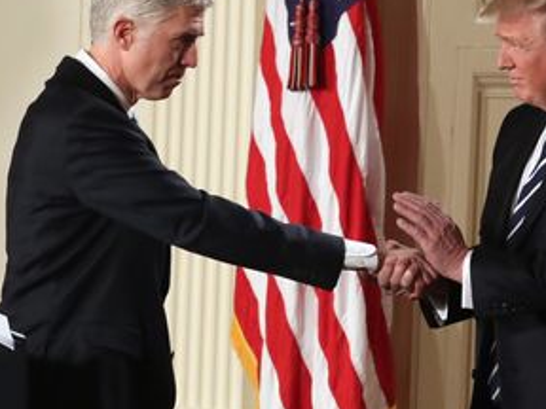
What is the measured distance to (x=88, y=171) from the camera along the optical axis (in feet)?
23.9

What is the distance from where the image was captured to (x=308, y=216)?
9.12m

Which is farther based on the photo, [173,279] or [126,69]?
[173,279]

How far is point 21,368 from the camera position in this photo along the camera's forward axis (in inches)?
257

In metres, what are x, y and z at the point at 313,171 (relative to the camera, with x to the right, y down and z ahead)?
(0.09, -0.08, 9.11)

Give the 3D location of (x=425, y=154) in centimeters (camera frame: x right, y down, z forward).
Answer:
(37, -12, 948)

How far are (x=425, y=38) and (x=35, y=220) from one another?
2.23 metres

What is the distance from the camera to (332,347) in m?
9.18

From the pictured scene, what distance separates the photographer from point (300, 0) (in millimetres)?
9105

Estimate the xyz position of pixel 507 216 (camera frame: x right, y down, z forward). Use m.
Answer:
(0.46, 0.02, 7.81)

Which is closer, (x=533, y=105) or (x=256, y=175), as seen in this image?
(x=533, y=105)

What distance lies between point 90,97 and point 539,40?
868 mm

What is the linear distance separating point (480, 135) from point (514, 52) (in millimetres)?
1956

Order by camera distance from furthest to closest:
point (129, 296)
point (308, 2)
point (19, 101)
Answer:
point (19, 101)
point (308, 2)
point (129, 296)

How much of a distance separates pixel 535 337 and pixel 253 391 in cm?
234

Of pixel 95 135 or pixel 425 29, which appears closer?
pixel 95 135

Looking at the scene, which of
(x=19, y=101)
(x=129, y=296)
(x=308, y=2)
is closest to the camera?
(x=129, y=296)

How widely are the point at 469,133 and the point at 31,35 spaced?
6.21 ft

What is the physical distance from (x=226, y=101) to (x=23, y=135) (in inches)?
95.0

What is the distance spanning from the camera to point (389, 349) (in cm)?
925

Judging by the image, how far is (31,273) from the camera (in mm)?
7341

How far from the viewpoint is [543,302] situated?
7.42 metres

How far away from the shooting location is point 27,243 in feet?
24.2
